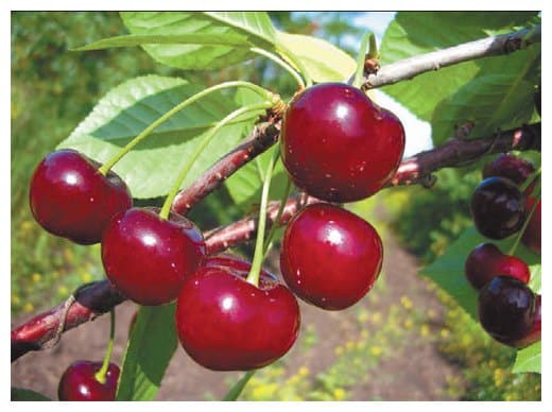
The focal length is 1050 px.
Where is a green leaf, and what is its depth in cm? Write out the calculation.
Position in the image: (165, 139)
Opposite edges: (58, 146), (252, 122)
Apparent size = √((252 - 58)² + (146 - 122)²) = 195 px
Physical size ≈ 4.8 cm
Distance = focal length · physical size / apparent size = 1050 · 4.8 / 195 = 25.8 cm
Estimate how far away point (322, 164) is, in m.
0.193
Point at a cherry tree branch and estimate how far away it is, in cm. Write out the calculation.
Position in the image: (245, 229)
Opposite edges: (12, 336), (538, 123)
Apparent size = √((538 - 12)² + (336 - 123)²) = 567 px
Physical size ≈ 13.2 cm
Distance = focal length · physical size / apparent size = 1050 · 13.2 / 567 = 24.4 cm
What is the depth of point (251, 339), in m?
0.194
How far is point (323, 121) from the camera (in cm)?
19.1
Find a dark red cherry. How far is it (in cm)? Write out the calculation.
Position in the image: (340, 142)
Opposite edges: (285, 115), (394, 171)
Apparent size = √((394 - 285)² + (171 - 115)²) = 123 px
Physical size ≈ 2.3 cm
Distance = focal length · physical size / apparent size = 1050 · 2.3 / 123 = 19.6 cm
